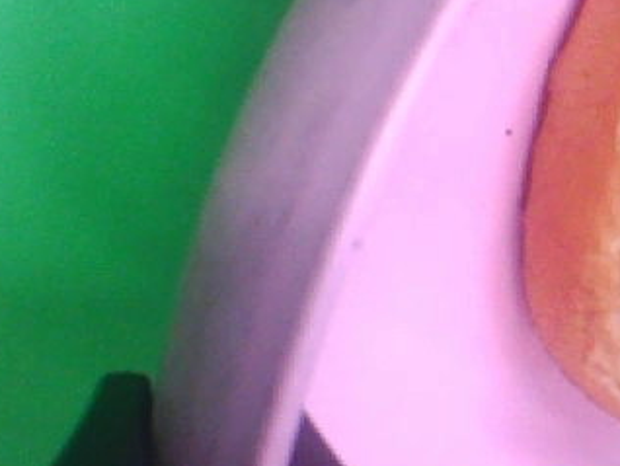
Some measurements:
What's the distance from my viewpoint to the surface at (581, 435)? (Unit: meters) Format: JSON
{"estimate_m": 0.192}

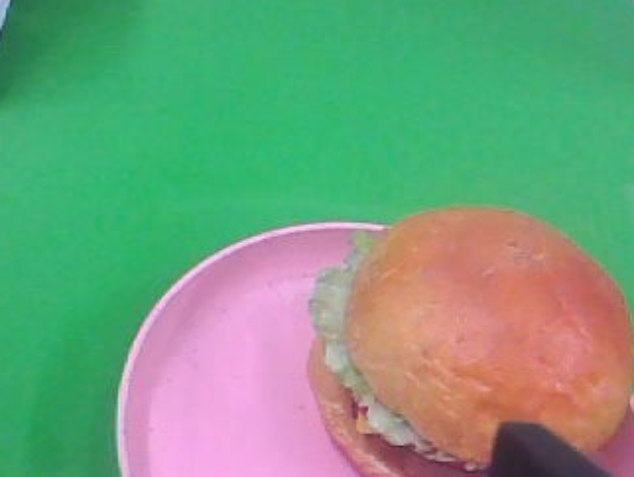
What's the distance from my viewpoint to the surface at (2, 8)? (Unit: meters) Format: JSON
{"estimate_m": 0.529}

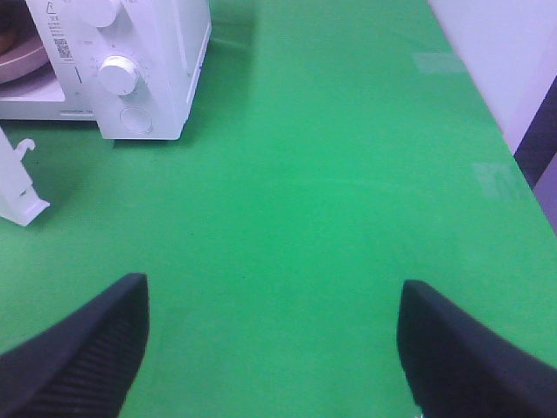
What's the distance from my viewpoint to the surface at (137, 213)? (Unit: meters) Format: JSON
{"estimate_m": 0.462}

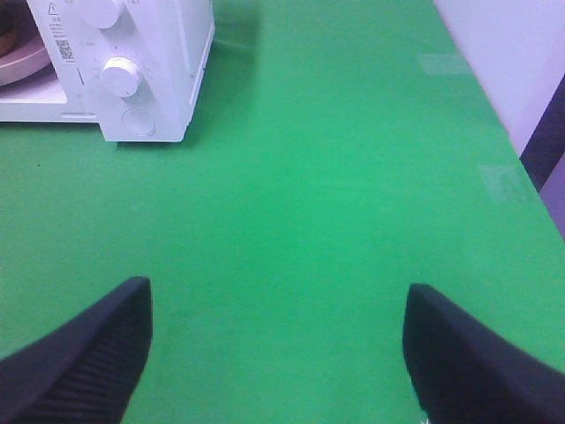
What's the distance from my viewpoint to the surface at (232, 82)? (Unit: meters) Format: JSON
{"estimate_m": 0.622}

